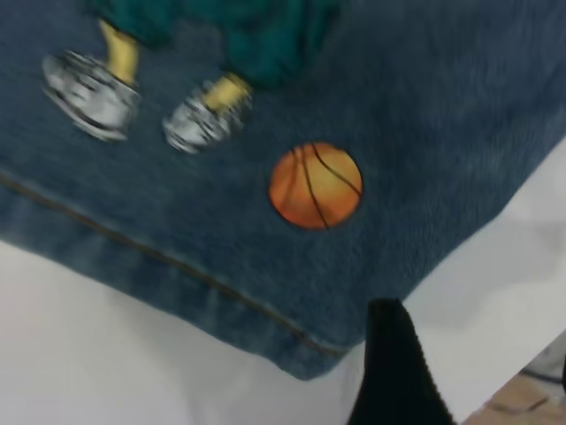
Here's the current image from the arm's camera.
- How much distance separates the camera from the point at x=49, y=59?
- 14.2 cm
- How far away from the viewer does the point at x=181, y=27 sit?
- 14.4 cm
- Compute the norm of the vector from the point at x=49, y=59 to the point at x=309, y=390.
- 13.7 cm
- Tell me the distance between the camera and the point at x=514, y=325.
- 19.1 cm
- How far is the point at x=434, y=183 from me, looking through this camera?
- 16.5 cm
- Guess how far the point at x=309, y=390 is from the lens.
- 19.8 cm
